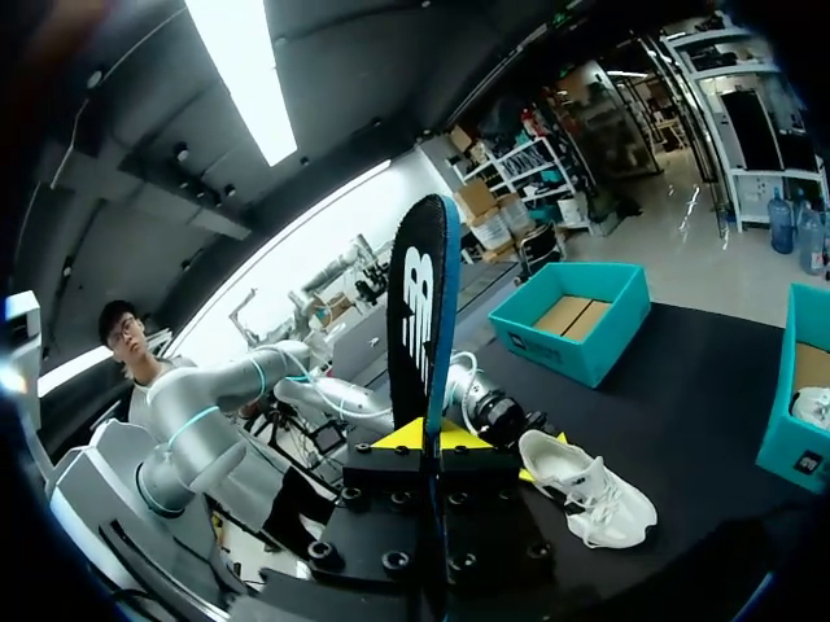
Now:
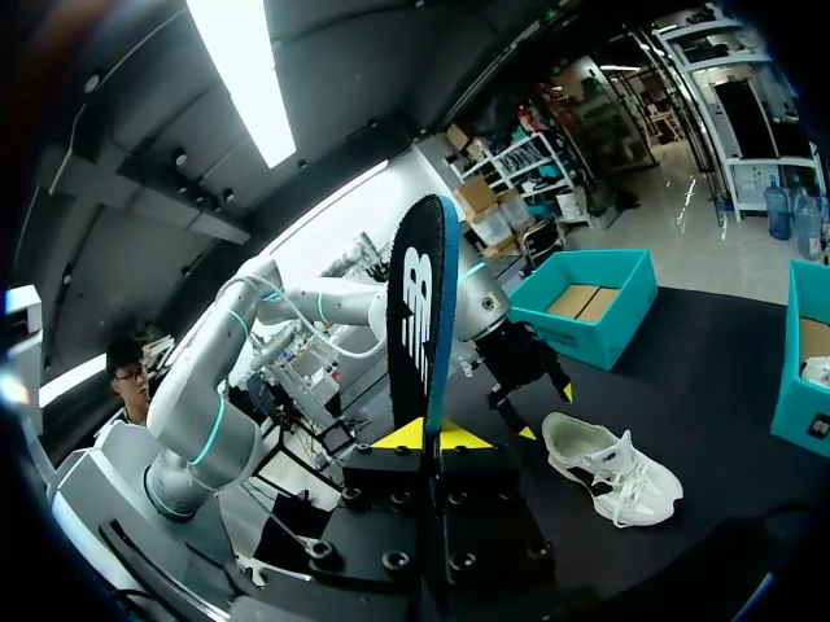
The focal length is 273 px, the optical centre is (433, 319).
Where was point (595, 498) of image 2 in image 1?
[569, 516]
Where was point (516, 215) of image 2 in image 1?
[516, 219]
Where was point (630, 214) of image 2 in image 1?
[632, 221]
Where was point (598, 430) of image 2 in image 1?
[574, 451]
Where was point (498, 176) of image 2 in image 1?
[500, 179]
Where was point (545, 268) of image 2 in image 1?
[538, 278]
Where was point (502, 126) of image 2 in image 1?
[506, 129]
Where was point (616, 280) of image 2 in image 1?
[608, 294]
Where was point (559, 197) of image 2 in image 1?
[561, 202]
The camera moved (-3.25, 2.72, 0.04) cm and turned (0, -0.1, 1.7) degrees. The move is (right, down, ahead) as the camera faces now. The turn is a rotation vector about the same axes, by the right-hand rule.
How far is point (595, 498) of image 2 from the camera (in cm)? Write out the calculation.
In image 1: (569, 516)
Lens distortion: too large to triangulate
Estimated depth ≈ 30.5 cm
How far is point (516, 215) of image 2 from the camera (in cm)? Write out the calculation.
In image 1: (516, 219)
Lens distortion: too large to triangulate
Estimated depth ≈ 282.7 cm
